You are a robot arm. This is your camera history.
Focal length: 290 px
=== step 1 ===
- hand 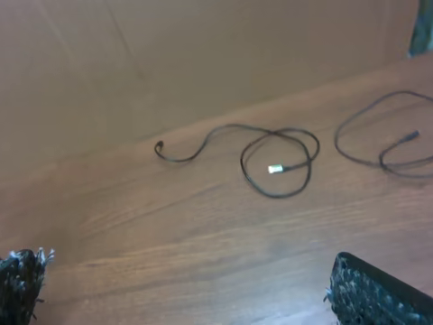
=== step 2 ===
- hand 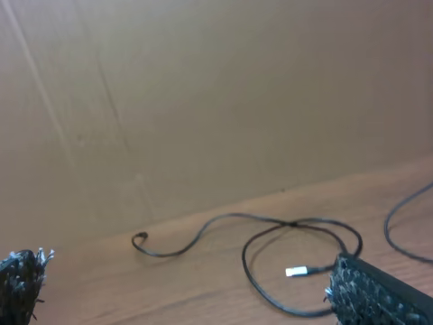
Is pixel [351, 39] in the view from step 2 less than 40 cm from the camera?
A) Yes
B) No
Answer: B)
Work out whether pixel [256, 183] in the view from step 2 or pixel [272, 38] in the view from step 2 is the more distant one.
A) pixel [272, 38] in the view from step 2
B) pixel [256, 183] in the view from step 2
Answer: B)
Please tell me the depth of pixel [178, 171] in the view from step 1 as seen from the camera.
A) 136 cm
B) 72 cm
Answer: B)
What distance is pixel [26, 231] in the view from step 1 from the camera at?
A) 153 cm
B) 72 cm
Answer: B)
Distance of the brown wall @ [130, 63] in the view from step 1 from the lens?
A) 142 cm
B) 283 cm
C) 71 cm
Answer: C)
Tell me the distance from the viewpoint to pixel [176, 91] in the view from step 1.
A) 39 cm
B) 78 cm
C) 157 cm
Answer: B)
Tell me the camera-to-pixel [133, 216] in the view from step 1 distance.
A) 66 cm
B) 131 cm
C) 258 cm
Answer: A)
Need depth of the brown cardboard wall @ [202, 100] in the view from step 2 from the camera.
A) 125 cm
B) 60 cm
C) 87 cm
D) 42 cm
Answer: B)
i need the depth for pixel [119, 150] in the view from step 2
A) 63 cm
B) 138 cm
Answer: A)
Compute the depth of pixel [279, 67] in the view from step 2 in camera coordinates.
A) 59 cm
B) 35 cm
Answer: A)
